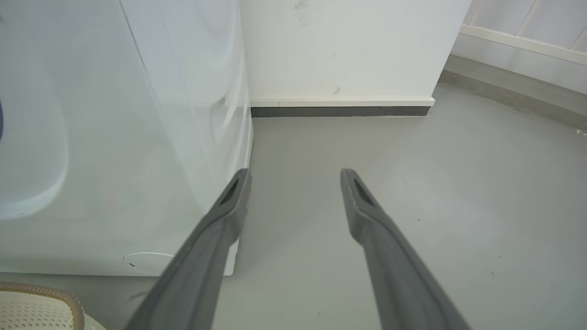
The range from the camera to the wall at (339, 46) is 27.9 in.
Measured from the camera, the farther of the point at (329, 81) and the point at (451, 188) is the point at (329, 81).
The range from the camera to the point at (359, 81) is 31.0 in.
When the point at (401, 158) and the point at (422, 233) are compared by camera distance, the farther is the point at (401, 158).
Measured in 3D, the distance from the wall at (339, 46) to the point at (359, 81) is 5.6 in.
Measured from the camera, the point at (284, 157) is 28.3 in away.
Relative to the camera, the point at (147, 228) sits at a depth of 11.7 in.
